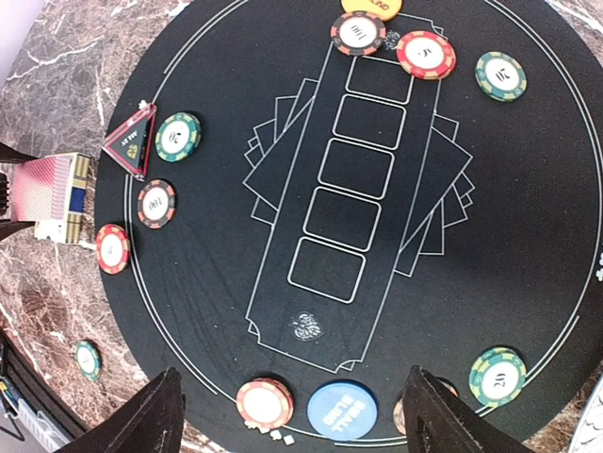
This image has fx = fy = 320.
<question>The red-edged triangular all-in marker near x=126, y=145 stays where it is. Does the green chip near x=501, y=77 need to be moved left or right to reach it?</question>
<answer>left</answer>
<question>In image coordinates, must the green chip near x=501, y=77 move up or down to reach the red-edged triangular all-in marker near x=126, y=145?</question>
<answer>down</answer>
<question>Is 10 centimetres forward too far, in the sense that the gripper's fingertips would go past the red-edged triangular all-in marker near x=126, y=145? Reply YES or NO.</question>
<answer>NO.</answer>
